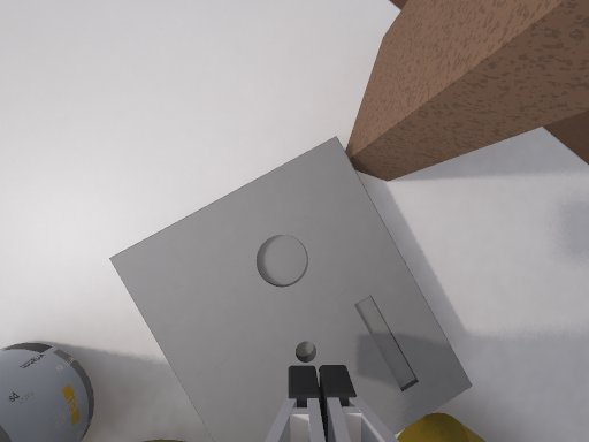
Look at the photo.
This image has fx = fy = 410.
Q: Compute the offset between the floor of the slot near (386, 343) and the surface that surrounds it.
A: 4 millimeters
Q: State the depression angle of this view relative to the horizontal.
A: 84°
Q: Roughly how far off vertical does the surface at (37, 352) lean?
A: 0°
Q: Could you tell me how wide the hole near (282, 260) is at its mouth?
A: 25 millimeters
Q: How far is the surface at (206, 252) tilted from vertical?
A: 90°
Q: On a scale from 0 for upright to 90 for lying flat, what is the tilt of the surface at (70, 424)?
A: 0°
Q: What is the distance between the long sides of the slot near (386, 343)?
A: 10 millimeters
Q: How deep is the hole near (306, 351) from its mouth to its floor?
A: 10 millimeters
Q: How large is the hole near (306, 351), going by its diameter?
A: 10 millimeters
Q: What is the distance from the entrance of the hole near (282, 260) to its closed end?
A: 7 millimeters
